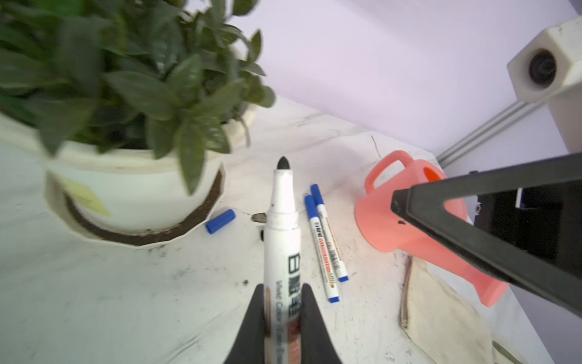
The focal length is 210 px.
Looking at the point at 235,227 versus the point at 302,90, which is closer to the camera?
the point at 235,227

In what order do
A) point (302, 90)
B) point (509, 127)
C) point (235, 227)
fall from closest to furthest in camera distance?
point (235, 227) → point (302, 90) → point (509, 127)

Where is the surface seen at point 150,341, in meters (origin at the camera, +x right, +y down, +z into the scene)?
(-0.118, 0.125, 0.171)

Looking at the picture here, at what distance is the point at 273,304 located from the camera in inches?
2.77

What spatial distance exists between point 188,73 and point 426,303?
1.339 feet

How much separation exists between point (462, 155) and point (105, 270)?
2.767ft

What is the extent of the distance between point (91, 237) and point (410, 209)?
0.810 ft

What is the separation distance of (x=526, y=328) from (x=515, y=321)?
0.111ft

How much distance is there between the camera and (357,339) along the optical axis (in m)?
0.26

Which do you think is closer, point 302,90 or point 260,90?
point 260,90

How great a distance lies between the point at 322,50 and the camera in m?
0.38

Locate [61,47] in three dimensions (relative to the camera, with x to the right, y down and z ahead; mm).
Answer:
(-83, -46, 72)

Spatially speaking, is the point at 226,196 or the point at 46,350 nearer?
the point at 46,350

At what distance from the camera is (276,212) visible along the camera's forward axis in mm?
71

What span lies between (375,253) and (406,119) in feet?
1.20

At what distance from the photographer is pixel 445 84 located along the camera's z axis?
47.3 cm

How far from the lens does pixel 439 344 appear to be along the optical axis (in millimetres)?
300

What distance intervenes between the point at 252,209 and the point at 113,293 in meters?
0.15

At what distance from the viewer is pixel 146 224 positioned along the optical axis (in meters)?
0.19

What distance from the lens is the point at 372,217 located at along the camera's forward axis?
1.085 ft

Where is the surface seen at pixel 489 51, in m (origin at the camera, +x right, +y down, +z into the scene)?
(0.394, -0.244, 0.422)

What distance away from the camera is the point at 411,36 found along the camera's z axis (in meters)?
0.38

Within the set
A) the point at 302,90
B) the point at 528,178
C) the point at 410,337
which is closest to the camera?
the point at 528,178
